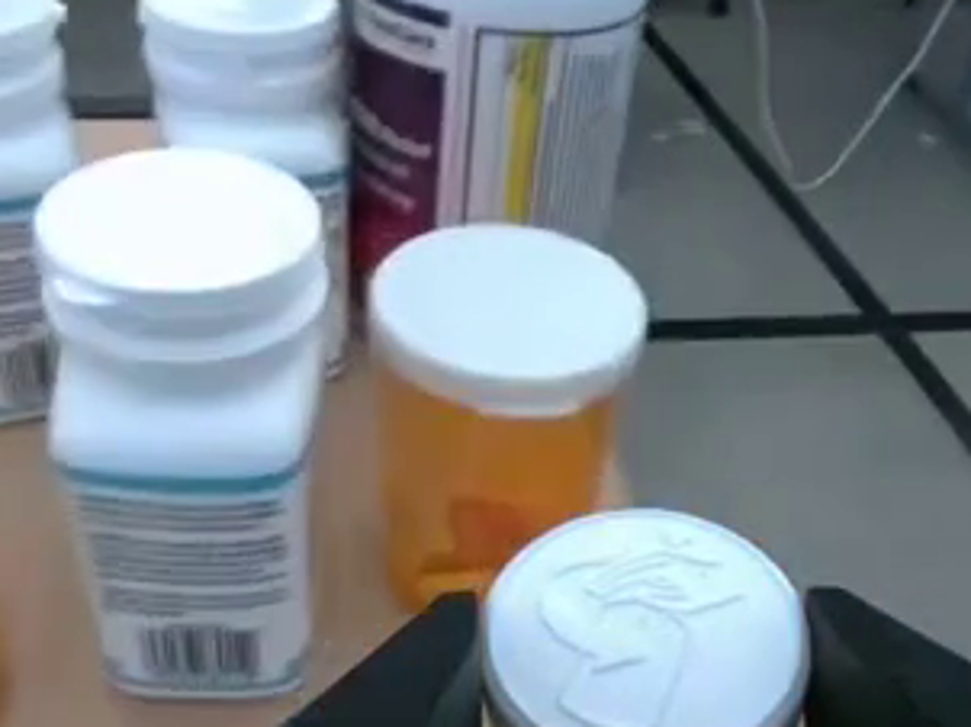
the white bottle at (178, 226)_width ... 3.8 cm
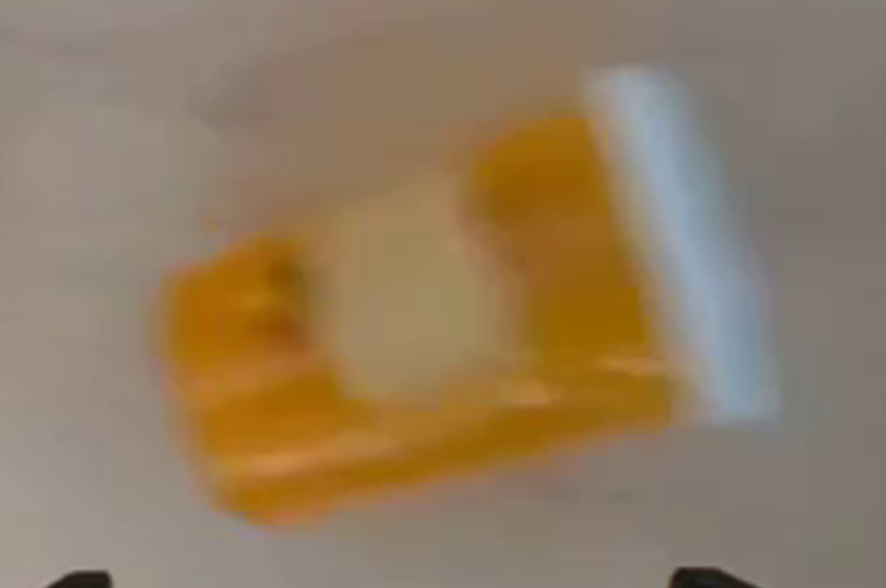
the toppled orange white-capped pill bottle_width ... 3.5 cm
